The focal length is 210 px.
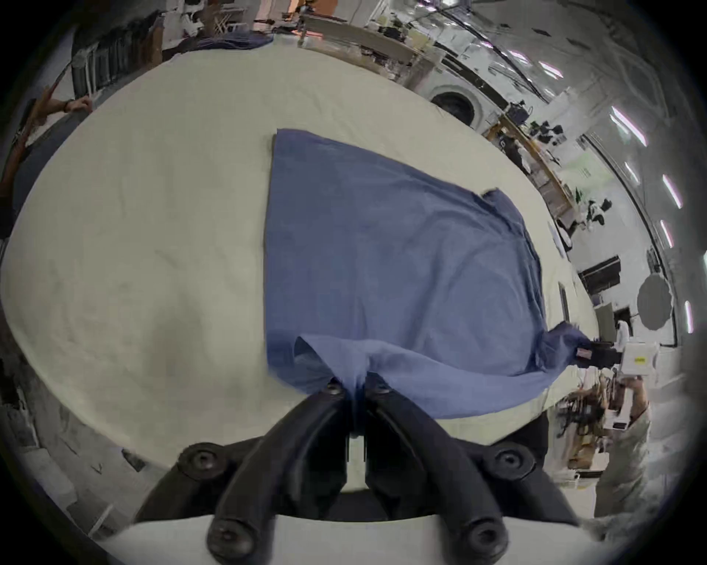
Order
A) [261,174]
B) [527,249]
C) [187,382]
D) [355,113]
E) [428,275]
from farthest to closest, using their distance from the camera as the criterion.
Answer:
[527,249] → [355,113] → [428,275] → [261,174] → [187,382]

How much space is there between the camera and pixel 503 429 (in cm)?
27.0

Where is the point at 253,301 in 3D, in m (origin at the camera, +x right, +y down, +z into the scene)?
(-0.087, 0.016, 0.168)

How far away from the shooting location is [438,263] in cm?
27.9

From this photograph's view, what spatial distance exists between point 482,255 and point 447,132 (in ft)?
1.65

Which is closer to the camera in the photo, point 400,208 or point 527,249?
point 400,208

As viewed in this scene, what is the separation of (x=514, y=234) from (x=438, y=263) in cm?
34.8

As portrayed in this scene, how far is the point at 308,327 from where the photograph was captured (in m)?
0.18

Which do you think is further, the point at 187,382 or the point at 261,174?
the point at 261,174

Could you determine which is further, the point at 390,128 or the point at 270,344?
the point at 390,128

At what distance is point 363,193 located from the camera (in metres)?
0.26

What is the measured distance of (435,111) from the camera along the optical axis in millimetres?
609

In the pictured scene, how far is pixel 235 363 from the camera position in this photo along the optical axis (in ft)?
0.48

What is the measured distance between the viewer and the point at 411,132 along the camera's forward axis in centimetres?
41.0

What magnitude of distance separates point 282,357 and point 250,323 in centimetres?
3.9

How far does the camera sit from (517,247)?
42.0 centimetres

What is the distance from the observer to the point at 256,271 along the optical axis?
176mm

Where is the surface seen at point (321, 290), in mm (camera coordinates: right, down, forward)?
(-31, 7, 197)

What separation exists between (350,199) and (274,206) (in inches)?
3.73

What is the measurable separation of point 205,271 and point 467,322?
1.074ft

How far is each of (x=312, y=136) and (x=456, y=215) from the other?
0.916 feet

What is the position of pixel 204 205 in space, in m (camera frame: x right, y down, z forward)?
(-0.152, -0.080, 0.170)

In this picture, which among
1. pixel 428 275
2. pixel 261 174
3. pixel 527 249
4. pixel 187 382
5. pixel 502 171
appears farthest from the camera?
pixel 502 171
